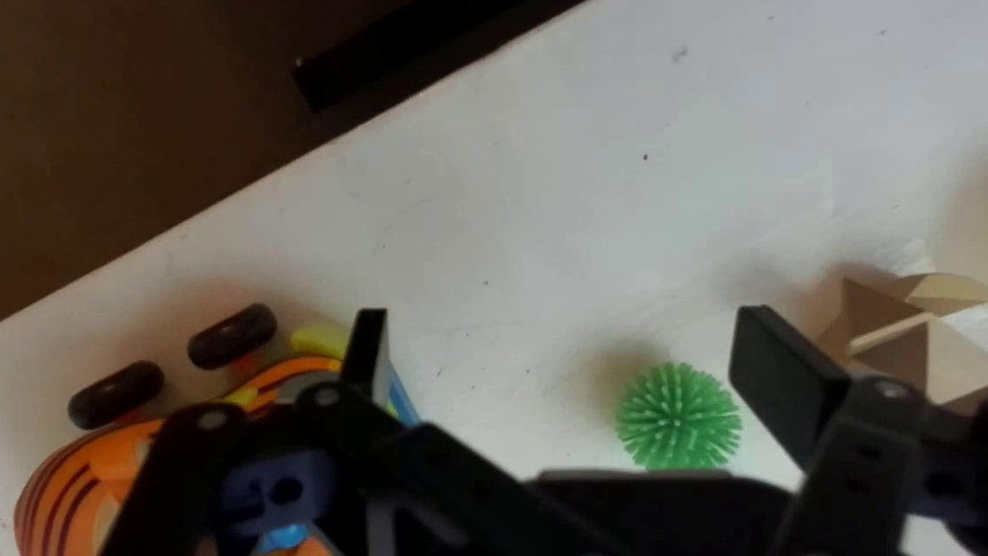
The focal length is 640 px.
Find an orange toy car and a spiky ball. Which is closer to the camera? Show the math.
Orange toy car: pixel (83, 486), depth ≈ 17.0 cm
Spiky ball: pixel (677, 417), depth ≈ 20.6 cm
Depths: 17.0 < 20.6
Closer: orange toy car
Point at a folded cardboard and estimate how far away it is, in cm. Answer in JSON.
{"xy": [921, 337], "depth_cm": 19.1}
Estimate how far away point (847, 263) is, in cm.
23.1
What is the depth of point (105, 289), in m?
0.224
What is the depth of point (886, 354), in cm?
20.0
